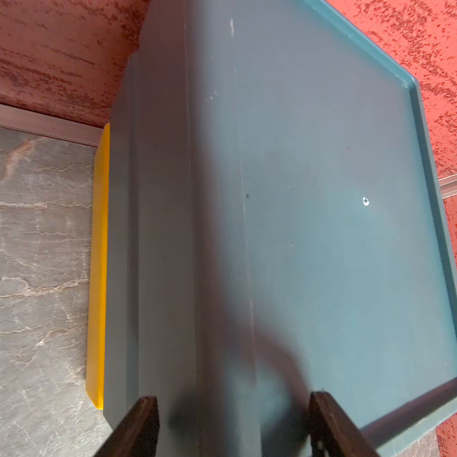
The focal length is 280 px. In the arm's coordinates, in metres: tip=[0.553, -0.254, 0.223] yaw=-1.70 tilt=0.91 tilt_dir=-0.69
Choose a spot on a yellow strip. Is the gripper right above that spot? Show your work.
Yellow strip: at (96, 335)
Where the gripper would land: (233, 407)
Offset right in the image ≈ -0.020 m
Offset up in the image ≈ 0.022 m
Image right, in the arm's axes = (cos(yaw), sin(yaw)) = (cos(-1.70), sin(-1.70)) = (-0.129, -0.992)
Image up, in the arm's axes = (-sin(yaw), cos(yaw)) = (0.992, -0.129)
Move = offset right × image right + offset up × image up = -0.020 × (-0.129, -0.992) + 0.022 × (0.992, -0.129) = (0.024, 0.017) m
Target = tip + move = (0.553, -0.254) + (0.024, 0.017) = (0.577, -0.237) m
Length of the move = √(0.024² + 0.017²) = 0.029 m
Lined up (within 0.02 m)? 0.029 ≥ 0.02, so no
